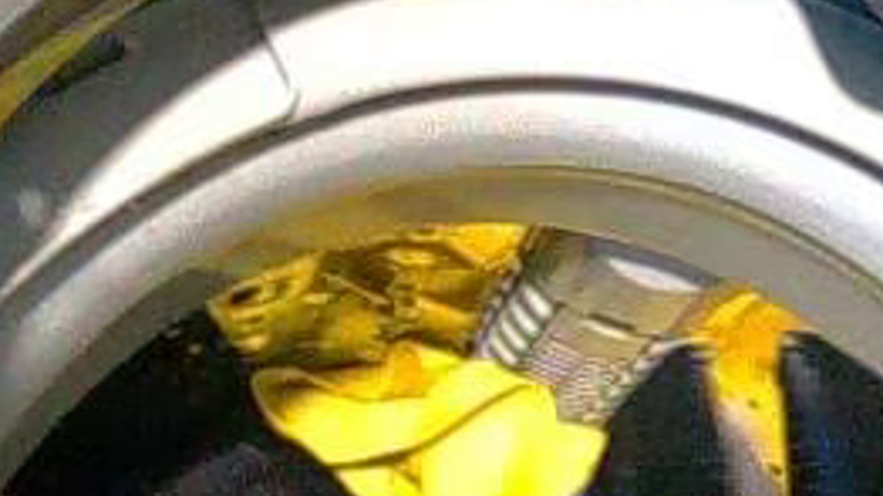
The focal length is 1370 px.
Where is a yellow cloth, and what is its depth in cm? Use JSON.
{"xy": [456, 450], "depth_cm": 50.0}
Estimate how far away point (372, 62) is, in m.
0.38
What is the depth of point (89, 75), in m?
0.35
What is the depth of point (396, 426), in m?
0.49
